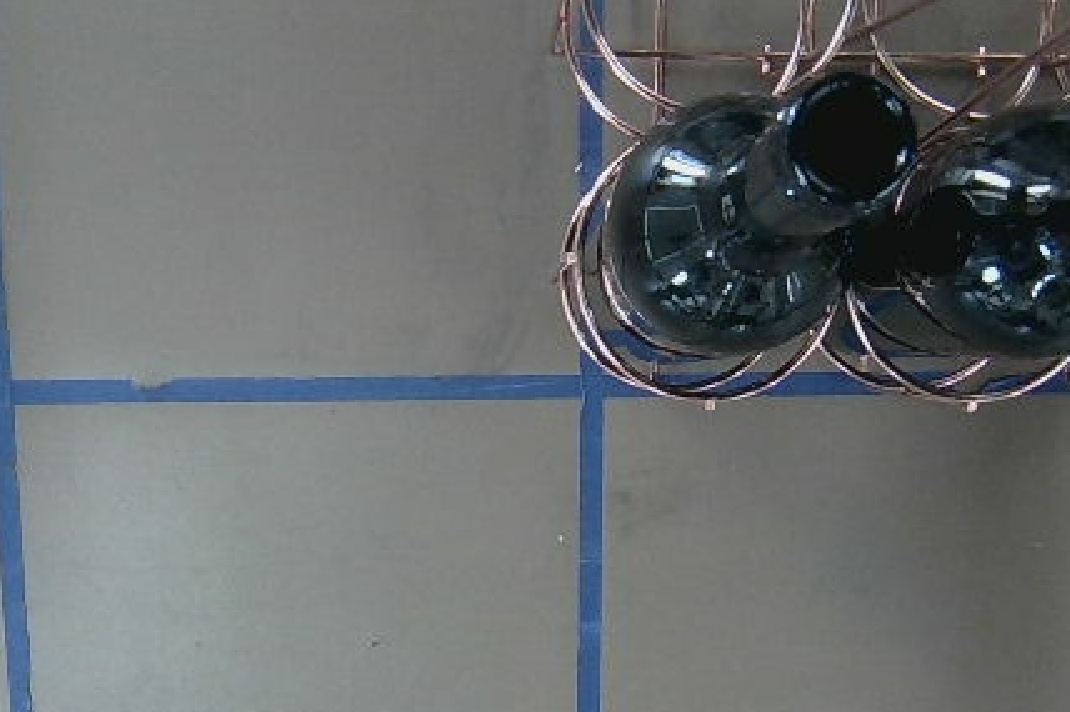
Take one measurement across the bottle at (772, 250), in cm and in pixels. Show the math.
True size ≈ 6.5 cm
Opposite edges: (742, 98), (790, 338)
Size in pixels = sqrt((790 - 742)^2 + (338 - 98)^2) = 245 px
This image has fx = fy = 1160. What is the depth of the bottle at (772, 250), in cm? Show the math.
Depth = focal length * true size / size in pixels = 1160 * 6.5 / 245 = 30.8 cm
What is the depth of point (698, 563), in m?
0.496
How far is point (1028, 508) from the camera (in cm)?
49.6
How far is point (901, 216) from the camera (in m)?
0.340
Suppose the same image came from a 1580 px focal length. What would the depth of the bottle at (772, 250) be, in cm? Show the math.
Depth = focal length * true size / size in pixels = 1580 * 6.5 / 245 = 41.9 cm
